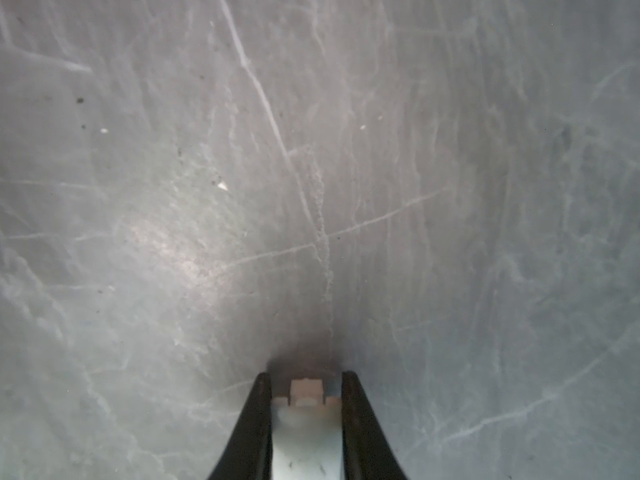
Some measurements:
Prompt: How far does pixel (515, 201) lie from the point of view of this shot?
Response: 9.3 cm.

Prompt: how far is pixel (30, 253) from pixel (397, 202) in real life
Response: The distance is about 11.8 cm.

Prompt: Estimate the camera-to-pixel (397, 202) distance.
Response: 8.9 cm from the camera.

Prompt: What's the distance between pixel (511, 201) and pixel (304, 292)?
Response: That's roughly 7.7 cm.

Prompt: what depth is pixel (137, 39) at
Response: Approximately 7.2 cm.

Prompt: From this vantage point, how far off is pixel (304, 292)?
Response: 9.4 cm, roughly.

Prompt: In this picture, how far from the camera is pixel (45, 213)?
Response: Looks like 8.0 cm.

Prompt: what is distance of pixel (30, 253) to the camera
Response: That's 8.2 cm.

